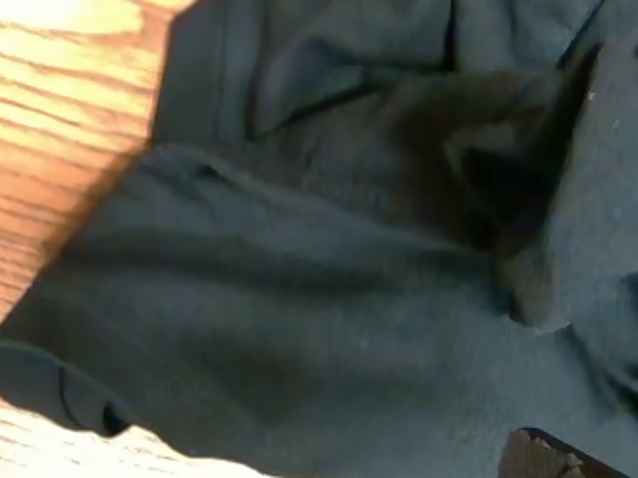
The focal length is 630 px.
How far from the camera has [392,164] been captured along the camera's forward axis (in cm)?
20.3

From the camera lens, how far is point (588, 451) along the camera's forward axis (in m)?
0.227

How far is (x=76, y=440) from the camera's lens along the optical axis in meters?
0.211

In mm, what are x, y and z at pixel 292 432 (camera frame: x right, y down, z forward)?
(-9, 63, 205)

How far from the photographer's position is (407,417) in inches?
8.24

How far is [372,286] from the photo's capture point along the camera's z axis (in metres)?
0.209

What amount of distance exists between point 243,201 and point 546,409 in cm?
12.1

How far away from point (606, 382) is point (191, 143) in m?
0.158

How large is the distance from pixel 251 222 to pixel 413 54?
0.073 meters

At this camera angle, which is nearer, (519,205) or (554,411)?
(519,205)

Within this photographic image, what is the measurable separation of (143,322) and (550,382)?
5.29 inches

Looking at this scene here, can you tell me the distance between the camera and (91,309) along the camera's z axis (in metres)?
0.190

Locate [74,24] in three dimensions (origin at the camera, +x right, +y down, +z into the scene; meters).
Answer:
(-0.079, -0.070, 0.191)

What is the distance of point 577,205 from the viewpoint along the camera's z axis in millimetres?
182

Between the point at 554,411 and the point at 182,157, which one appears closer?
the point at 182,157

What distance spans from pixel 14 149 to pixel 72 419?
0.091 metres

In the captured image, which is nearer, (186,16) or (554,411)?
(186,16)

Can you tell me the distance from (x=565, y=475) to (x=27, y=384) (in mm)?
161

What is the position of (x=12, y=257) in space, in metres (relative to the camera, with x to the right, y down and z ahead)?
(-0.104, 0.006, 0.199)

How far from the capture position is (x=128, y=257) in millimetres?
196

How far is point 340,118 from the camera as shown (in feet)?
0.660
